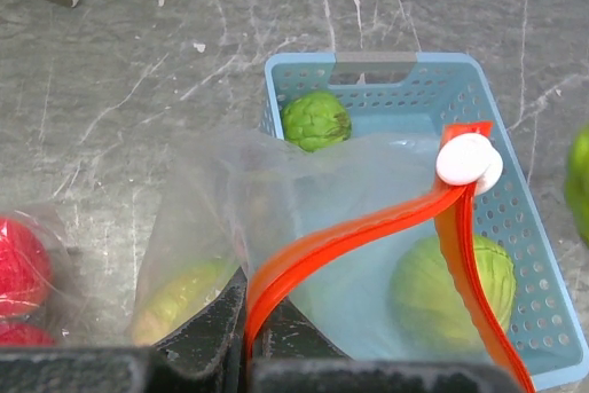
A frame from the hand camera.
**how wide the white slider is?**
1.7 centimeters

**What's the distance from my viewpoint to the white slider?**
12.1 centimeters

